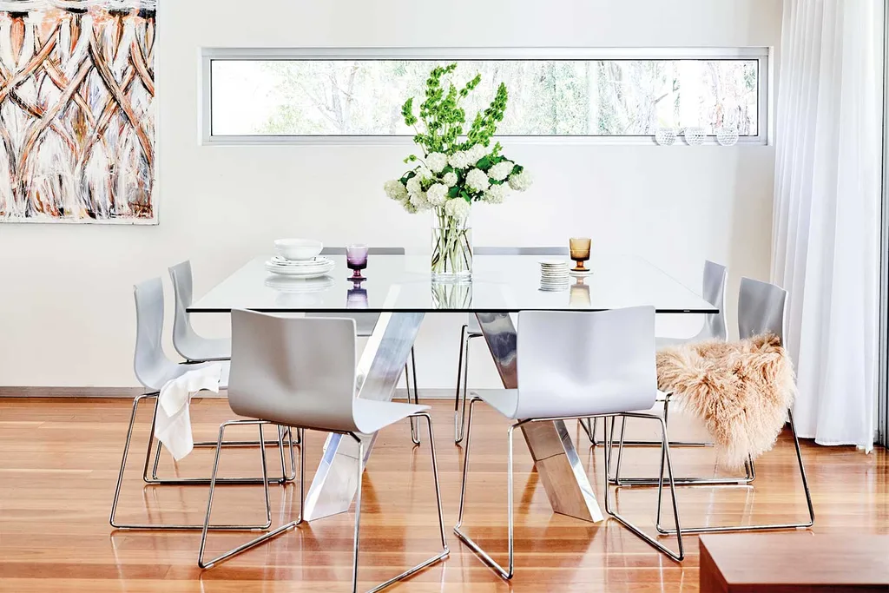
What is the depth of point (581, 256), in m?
3.646
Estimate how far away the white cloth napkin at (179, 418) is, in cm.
299.8
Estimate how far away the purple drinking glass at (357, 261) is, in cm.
342.6
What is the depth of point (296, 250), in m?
3.504
